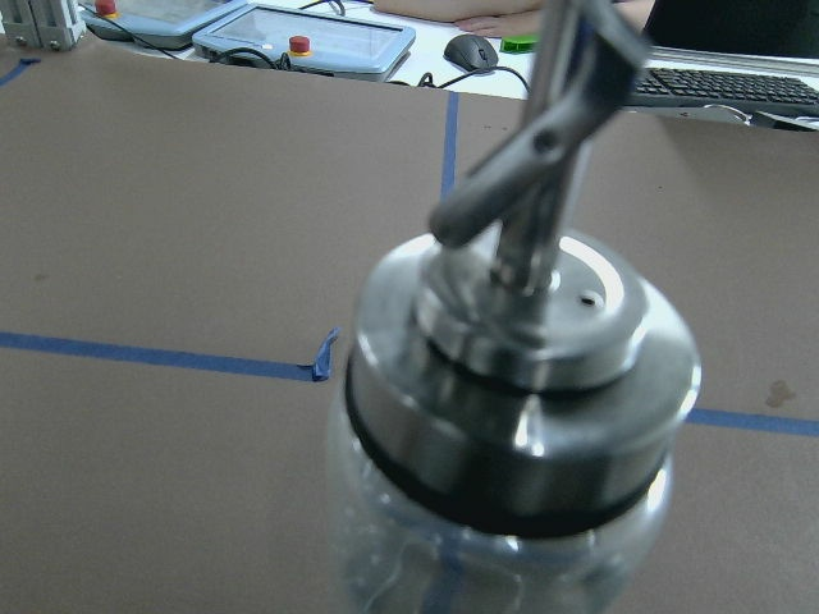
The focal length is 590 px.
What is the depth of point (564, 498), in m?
0.079
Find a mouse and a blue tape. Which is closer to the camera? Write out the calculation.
Mouse: at (470, 51), depth ~ 95.2 cm
Blue tape: at (316, 371), depth ~ 29.5 cm
Compare the depths: 29.5 < 95.2
Closer: blue tape
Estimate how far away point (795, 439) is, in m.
0.295
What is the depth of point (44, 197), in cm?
39.1
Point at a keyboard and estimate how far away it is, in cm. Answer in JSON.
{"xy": [667, 86], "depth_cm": 91.5}
